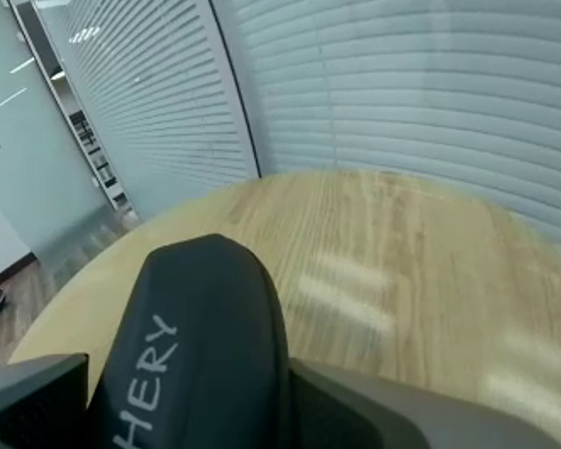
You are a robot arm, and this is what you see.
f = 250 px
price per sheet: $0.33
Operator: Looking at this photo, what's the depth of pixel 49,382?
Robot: 2.0 inches.
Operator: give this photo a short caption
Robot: black lettered object over a wooden table
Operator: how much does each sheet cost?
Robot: each sheet costs $0.33.
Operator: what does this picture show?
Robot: a black rounded object with pale lettering is at the front of the view, over a light wood-grain table beside some white blinds.
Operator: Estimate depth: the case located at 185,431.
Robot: 2.5 inches.
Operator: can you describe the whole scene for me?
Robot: a light wood-grain table with a curved edge fills much of the view, with glass panels and white blinds behind it. in the foreground there's a black rounded object with pale letters on it, between dark and grey parts that look like a gripper. off to the left you can see a bit of wood-look floor and another area past the glass.
